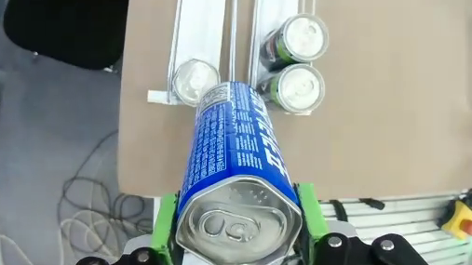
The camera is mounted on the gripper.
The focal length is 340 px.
To grasp the dark can at x=300, y=40, what opening width is needed? (Unit: centimetres) A rough figure will do. Answer in a sentence.
=> The dark can at x=300, y=40 measures 5 cm across.
The dark can at x=300, y=40 or the blue can at x=239, y=220: which one is farther away from the camera? Answer in a sentence.
=> Of the dark can at x=300, y=40 and the blue can at x=239, y=220, the camera is farther from the dark can.
